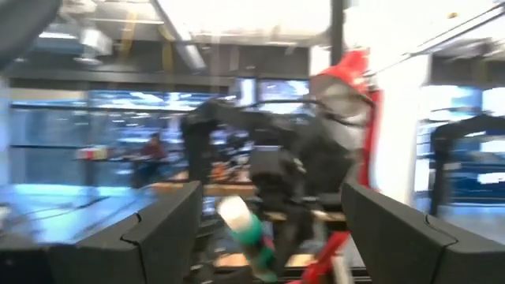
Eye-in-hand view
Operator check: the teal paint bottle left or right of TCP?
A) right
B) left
B) left
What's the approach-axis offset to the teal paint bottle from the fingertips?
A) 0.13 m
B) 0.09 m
A) 0.13 m
